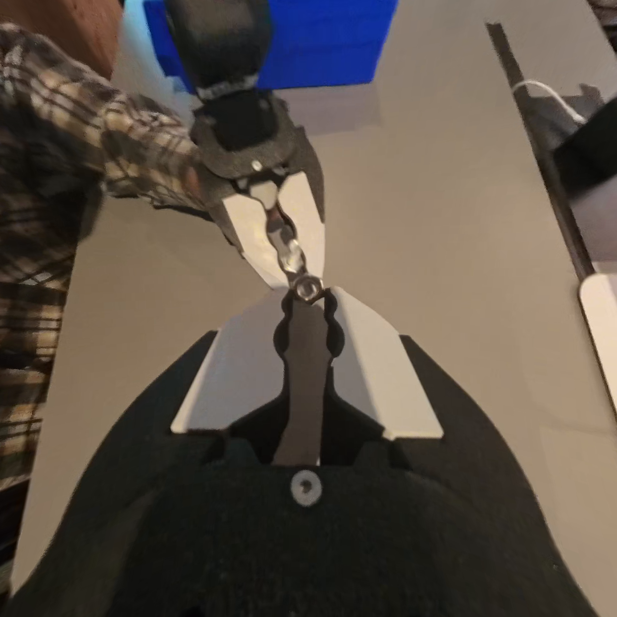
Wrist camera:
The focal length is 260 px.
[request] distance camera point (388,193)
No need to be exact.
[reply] Depth: 33 centimetres.
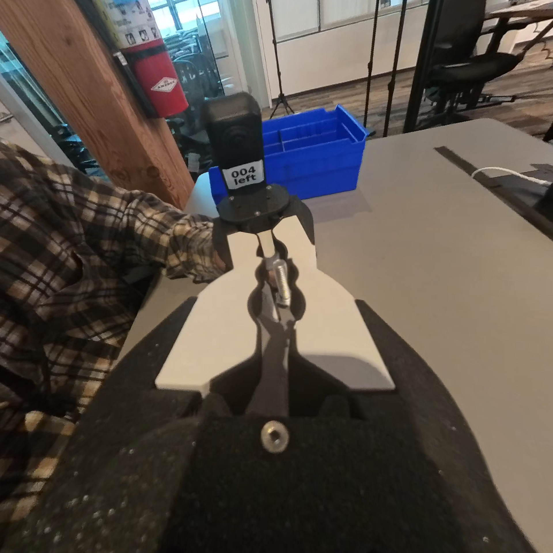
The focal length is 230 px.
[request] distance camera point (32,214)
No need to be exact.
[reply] Depth: 29 centimetres.
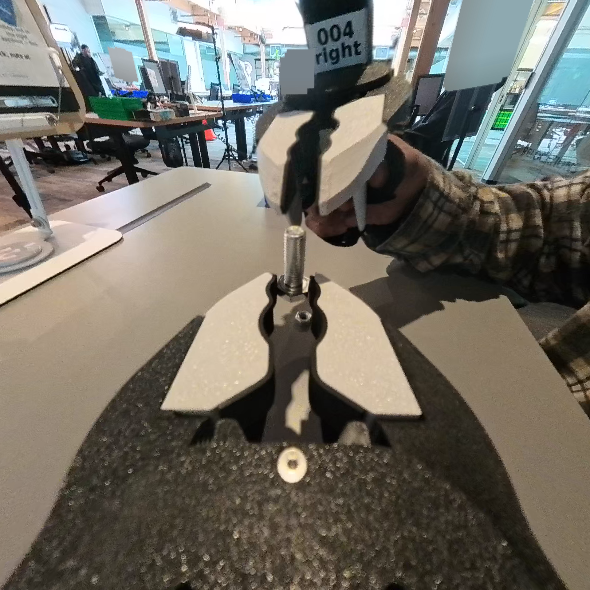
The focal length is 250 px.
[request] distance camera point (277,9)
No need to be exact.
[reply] Depth: 487 centimetres.
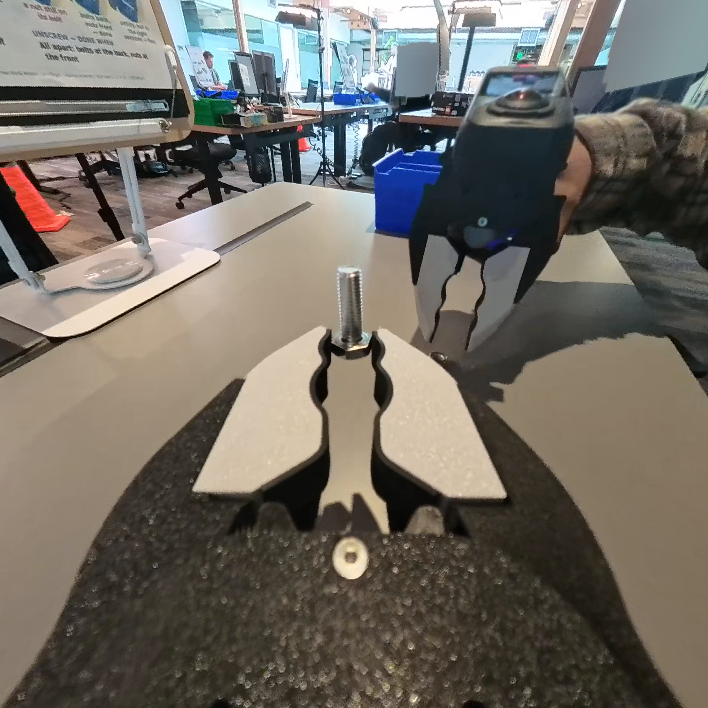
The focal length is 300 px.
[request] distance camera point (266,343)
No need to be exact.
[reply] Depth: 30 centimetres.
